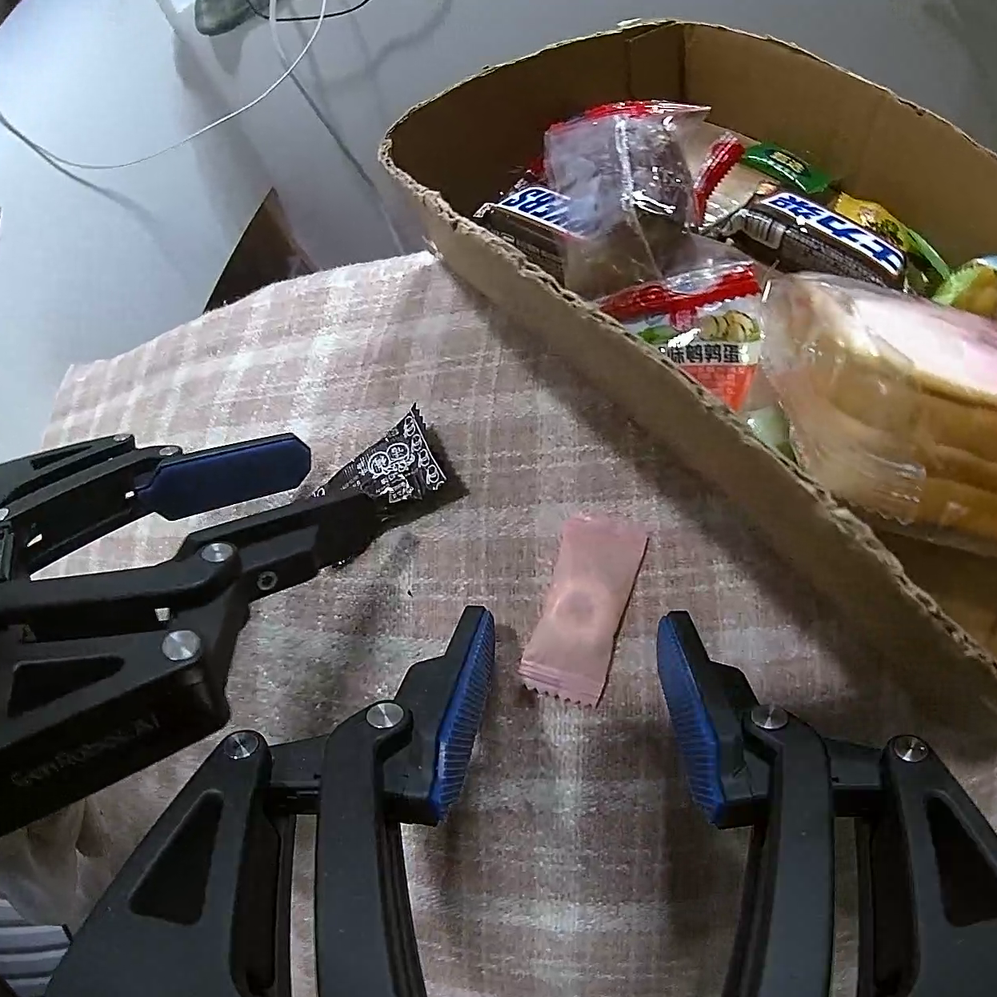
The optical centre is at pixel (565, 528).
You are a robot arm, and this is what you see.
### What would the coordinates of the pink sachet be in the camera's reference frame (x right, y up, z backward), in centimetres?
0.8, -1.5, -13.0

